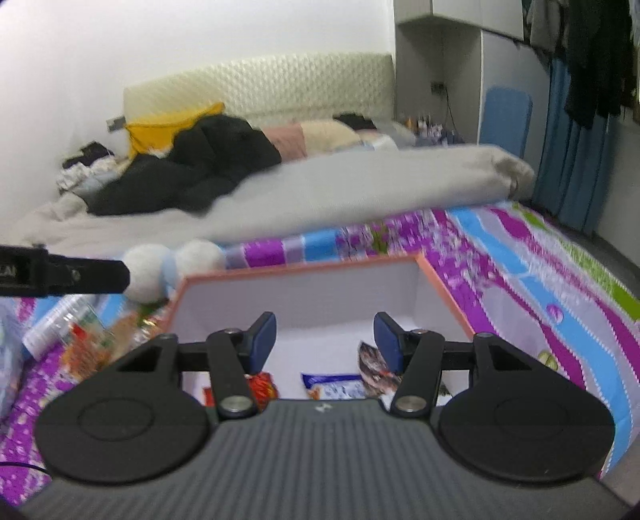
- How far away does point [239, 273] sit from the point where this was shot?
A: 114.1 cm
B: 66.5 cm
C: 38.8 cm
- C: 38.8 cm
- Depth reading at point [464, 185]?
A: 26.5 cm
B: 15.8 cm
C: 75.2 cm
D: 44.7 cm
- C: 75.2 cm
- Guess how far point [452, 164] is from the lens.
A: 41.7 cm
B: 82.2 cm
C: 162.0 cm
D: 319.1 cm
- B: 82.2 cm
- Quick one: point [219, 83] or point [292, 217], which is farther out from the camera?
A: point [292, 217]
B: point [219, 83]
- B: point [219, 83]
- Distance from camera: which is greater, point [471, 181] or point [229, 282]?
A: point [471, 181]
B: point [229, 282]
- A: point [471, 181]
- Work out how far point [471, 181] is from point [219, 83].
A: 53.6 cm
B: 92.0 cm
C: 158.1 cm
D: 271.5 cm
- C: 158.1 cm
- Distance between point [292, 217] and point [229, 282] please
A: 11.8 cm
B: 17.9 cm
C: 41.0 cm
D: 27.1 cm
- D: 27.1 cm
